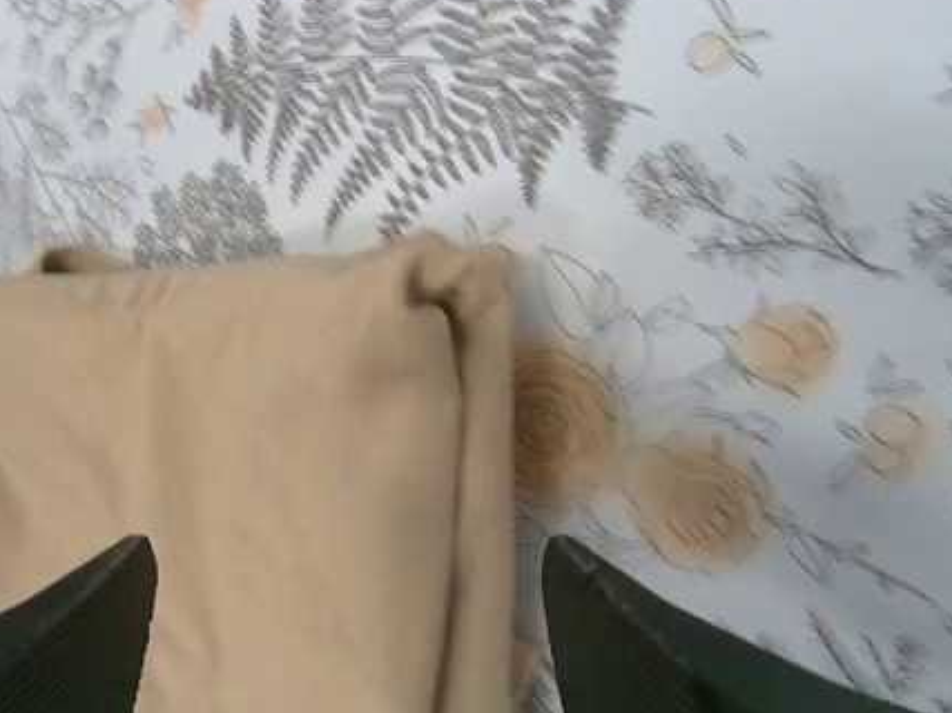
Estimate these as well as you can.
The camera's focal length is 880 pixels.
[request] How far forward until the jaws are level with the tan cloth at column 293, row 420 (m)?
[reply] 0.067
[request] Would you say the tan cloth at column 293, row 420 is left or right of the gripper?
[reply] left
